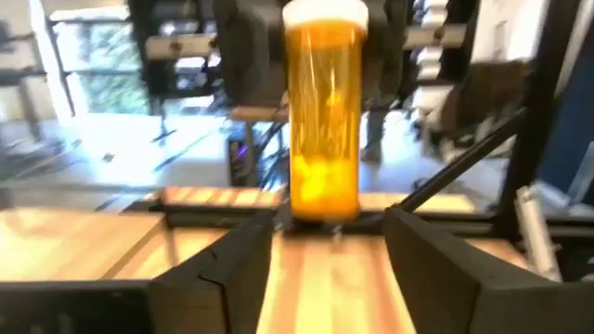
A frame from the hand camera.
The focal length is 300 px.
Operator: How far back from the lens is the surface at (x=89, y=134)? Use centimeters.
Robot: 387.1 centimetres
Operator: is the surface at (x=152, y=261) behind the surface at (x=213, y=261) depth-wise
Robot: Yes
Operator: Length of the straight line joining the surface at (x=213, y=261) and the surface at (x=109, y=220)? Use centimeters.
Robot: 33.1 centimetres
Operator: Say which is nearer to the lens: the surface at (x=508, y=51) or the surface at (x=109, y=220).
Robot: The surface at (x=109, y=220)
Operator: does the surface at (x=247, y=276) sit further than 9 centimetres away from the lens
Robot: No
Operator: What is the Euclidean distance between the surface at (x=152, y=261) and the surface at (x=508, y=51)? Use centimeters.
Robot: 444.3 centimetres
Operator: Give the 3D distance separating the surface at (x=89, y=134) and the surface at (x=247, y=276). Use centimeters.
Robot: 470.0 centimetres
